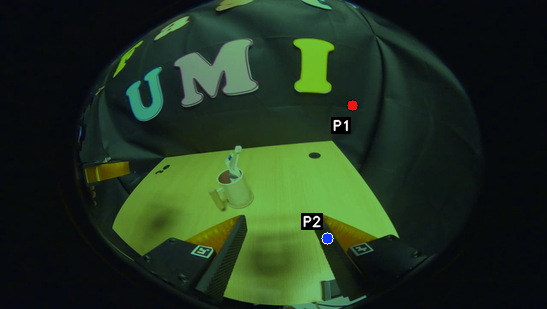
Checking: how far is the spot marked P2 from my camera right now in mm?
Roughly 93 mm.

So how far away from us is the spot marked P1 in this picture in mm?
Roughly 538 mm.

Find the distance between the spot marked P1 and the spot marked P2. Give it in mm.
Roughly 664 mm.

